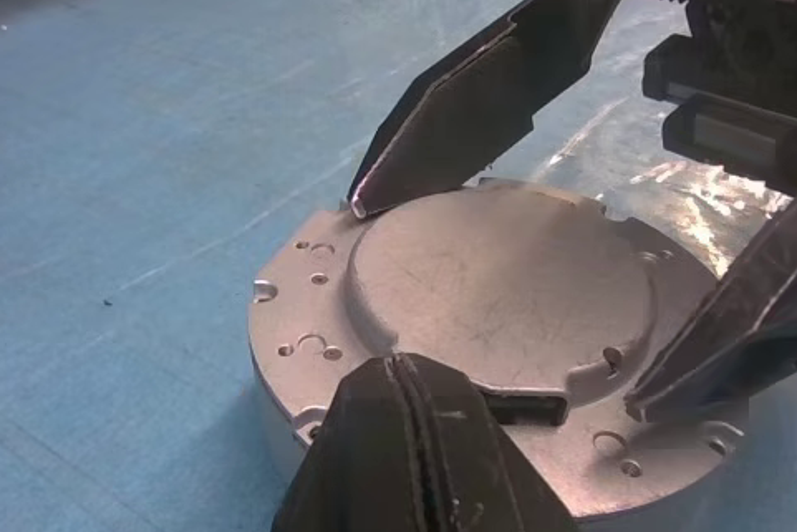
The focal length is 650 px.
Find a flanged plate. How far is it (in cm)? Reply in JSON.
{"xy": [507, 282], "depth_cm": 11.6}
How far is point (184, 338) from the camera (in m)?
0.171
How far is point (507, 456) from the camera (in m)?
0.071
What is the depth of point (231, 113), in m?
0.270
